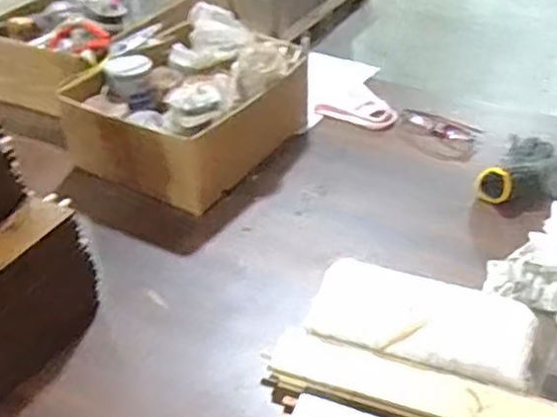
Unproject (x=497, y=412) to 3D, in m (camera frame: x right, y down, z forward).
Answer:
(0.205, 0.192, 0.600)

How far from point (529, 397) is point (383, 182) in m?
0.405

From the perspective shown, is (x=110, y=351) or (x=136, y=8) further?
(x=136, y=8)

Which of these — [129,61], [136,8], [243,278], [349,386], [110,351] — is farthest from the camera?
[136,8]

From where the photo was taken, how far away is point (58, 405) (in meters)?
0.658

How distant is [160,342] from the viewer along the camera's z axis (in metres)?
0.720

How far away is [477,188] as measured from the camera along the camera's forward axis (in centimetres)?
90.3

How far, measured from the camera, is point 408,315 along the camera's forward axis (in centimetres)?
65.9

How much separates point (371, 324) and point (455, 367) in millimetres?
93

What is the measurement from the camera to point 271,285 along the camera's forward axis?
0.781 m

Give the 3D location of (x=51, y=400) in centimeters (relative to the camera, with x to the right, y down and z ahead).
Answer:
(-22.9, 19.5, 66.1)

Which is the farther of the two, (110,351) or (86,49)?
(86,49)

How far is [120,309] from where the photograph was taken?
0.765 meters

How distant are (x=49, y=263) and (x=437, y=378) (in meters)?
0.409

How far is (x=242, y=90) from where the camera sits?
0.900 metres

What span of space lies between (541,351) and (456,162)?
372mm

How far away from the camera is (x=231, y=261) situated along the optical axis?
0.818 meters

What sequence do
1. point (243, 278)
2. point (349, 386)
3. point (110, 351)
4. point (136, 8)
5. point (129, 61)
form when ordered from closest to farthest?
point (349, 386) < point (110, 351) < point (243, 278) < point (129, 61) < point (136, 8)

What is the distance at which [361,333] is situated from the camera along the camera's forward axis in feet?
2.181

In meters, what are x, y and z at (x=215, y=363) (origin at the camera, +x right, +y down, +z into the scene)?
(-0.067, 0.165, 0.692)

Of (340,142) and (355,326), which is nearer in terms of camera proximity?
(355,326)

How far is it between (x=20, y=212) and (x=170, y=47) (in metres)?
0.430

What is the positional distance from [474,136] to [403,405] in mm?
512
